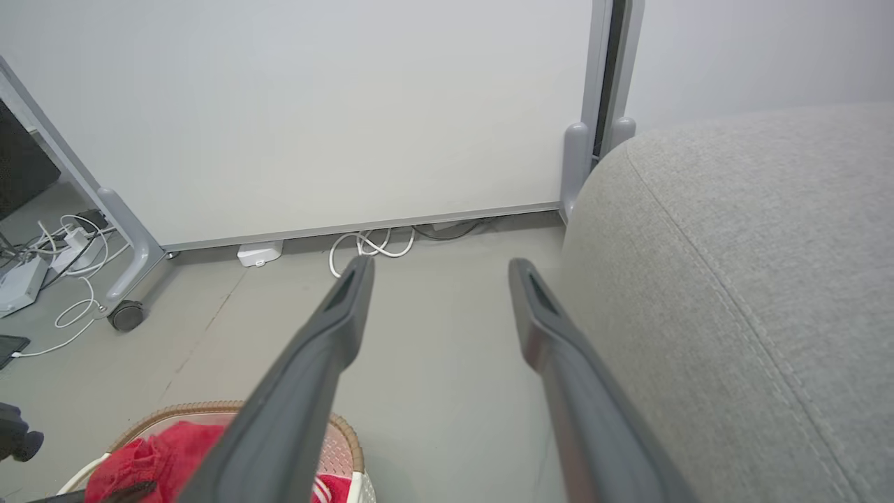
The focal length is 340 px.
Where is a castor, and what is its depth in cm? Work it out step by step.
Position in the image: (127, 315)
Edge pixels: (115, 328), (140, 303)
Size in pixels = √((140 − 115)² + (328 − 303)²) = 35 px
Real size ≈ 6.9 cm
Depth = focal length × real size / size in pixels = 340 × 6.9 / 35 = 67.0 cm
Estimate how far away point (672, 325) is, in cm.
20.4
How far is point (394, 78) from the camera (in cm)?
55.0
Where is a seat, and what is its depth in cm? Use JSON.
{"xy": [755, 280], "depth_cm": 17.6}
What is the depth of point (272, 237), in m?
0.770
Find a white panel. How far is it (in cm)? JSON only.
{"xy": [348, 105], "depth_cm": 57.7}
